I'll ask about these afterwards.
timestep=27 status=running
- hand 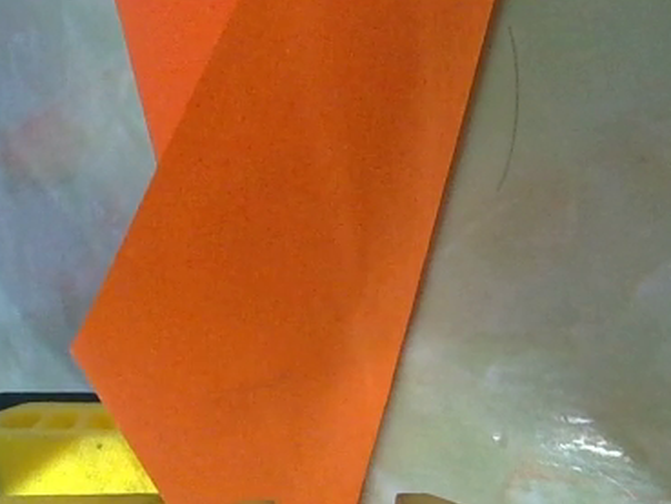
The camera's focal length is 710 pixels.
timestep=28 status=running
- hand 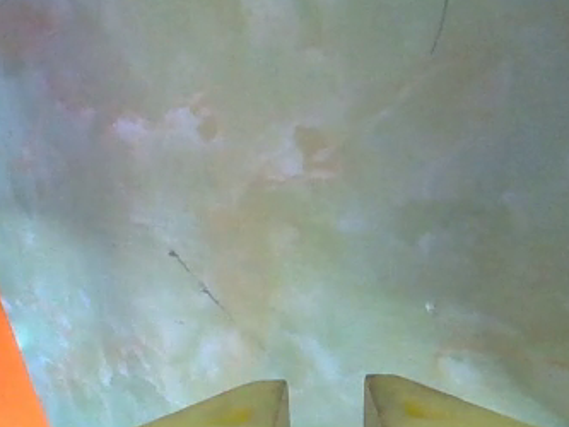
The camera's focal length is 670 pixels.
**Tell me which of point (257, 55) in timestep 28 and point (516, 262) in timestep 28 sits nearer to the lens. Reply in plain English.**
Going with point (516, 262) in timestep 28.

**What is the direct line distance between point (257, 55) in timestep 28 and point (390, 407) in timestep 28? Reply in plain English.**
approx 6.2 cm

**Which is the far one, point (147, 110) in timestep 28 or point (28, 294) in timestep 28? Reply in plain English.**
My answer is point (28, 294) in timestep 28.

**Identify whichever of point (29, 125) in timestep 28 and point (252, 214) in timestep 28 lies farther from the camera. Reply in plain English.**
point (29, 125) in timestep 28

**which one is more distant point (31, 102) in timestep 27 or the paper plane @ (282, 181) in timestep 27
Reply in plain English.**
Point (31, 102) in timestep 27 lies farther out.

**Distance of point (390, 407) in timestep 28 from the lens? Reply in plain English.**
About 8.2 cm.

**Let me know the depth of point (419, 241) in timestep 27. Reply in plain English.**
Looks like 11.0 cm.

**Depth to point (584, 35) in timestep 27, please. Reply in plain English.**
I'd say 8.4 cm.

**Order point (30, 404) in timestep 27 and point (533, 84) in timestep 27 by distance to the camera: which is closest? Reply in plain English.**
Should be point (533, 84) in timestep 27.

